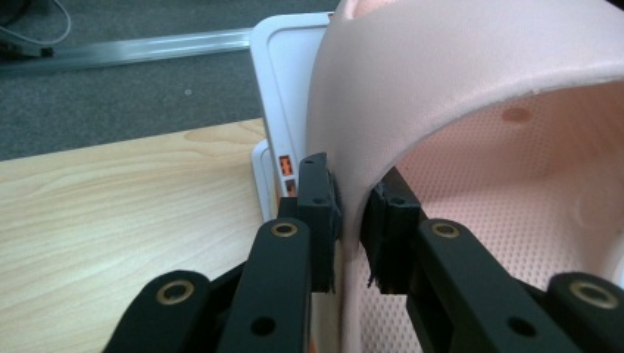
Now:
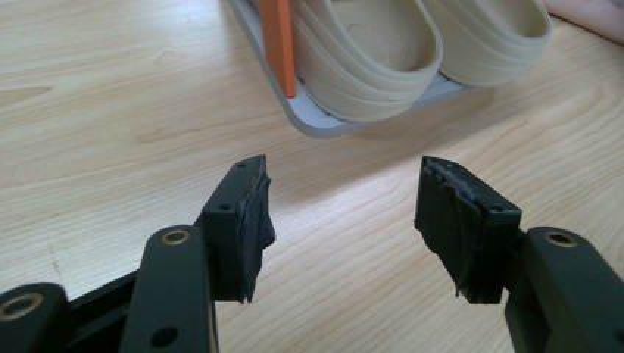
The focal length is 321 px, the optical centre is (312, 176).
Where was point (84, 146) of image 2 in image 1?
out of view
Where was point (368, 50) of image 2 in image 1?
out of view
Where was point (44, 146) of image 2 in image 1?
out of view
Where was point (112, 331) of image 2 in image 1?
on the gripper
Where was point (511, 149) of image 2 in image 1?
out of view
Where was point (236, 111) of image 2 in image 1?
out of view
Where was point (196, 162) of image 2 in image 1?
out of view
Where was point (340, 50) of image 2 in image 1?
out of view
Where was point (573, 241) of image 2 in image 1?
on the gripper
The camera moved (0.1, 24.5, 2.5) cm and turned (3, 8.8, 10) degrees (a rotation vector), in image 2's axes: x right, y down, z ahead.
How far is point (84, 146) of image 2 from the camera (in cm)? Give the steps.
Match in image 1: out of view, so can't triangulate
Depth by eye ≈ 18.6 cm
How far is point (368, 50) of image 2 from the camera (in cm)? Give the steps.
Match in image 1: out of view, so can't triangulate
Depth by eye ≈ 21.8 cm
